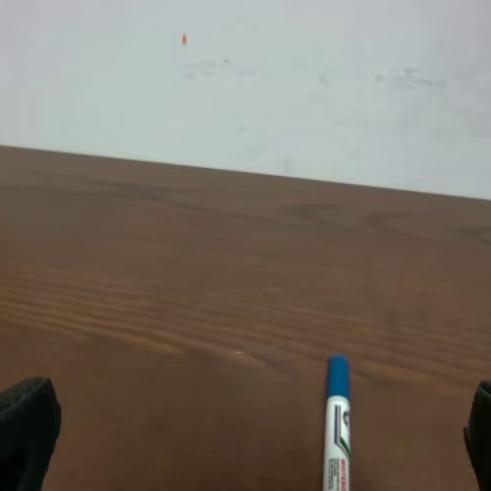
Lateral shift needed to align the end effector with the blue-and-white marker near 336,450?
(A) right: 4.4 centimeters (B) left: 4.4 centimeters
A

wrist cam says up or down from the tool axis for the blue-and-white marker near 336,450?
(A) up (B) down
B

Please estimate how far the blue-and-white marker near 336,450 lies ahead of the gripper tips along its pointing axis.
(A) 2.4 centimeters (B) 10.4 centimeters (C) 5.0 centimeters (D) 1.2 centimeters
B

